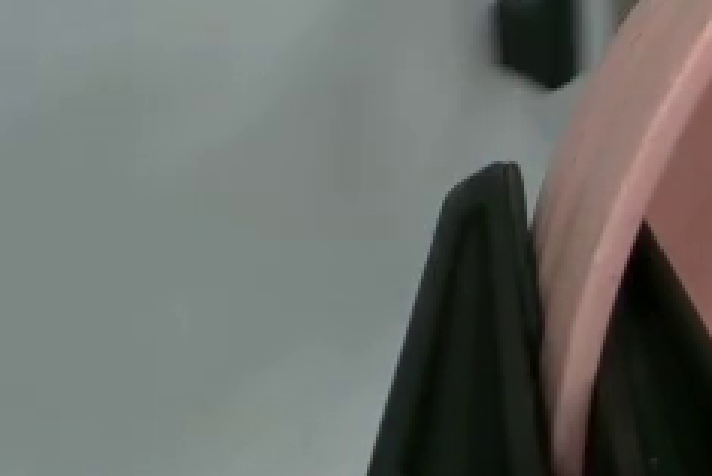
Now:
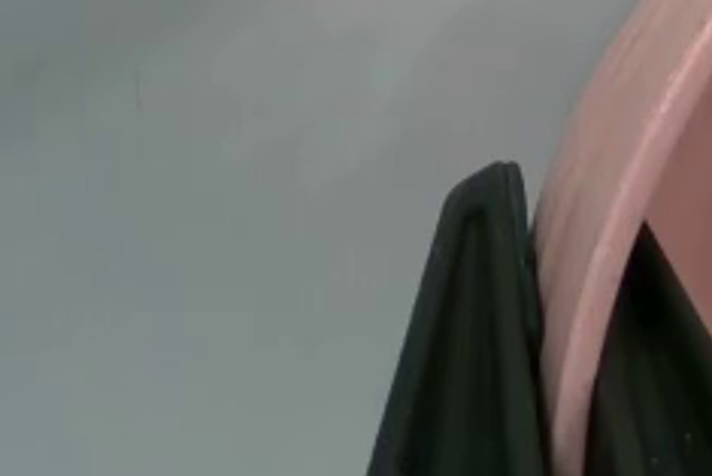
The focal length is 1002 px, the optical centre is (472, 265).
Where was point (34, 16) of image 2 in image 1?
out of view
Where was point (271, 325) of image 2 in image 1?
[37, 26]
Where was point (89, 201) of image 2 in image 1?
out of view
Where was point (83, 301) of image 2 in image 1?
out of view
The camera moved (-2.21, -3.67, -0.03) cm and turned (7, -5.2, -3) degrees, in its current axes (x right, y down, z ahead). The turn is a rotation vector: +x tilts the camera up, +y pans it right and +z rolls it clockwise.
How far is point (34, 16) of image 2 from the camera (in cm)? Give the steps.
Same point in image 1: out of view, so can't triangulate
Depth by eye ≈ 14.0 cm
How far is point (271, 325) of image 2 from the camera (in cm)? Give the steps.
Same point in image 1: (37, 26)
Lens distortion: small
Corrected for the turn = (37, 26) rotated by (-7, 5.2, 3) degrees = (159, 139)
Parallax in y = 139 - 325 = -186 px
Pixels from centre = 139 - 265 = -126 px
Depth = (focal length * move down - pixels from centre * move ahead) / parallax = (1002 * (-3.67) - (-126) * (-0.03)) / (-186) = (-3677.34 - 3.78) / (-186) = -3681.12 / (-186) = 19.8 cm
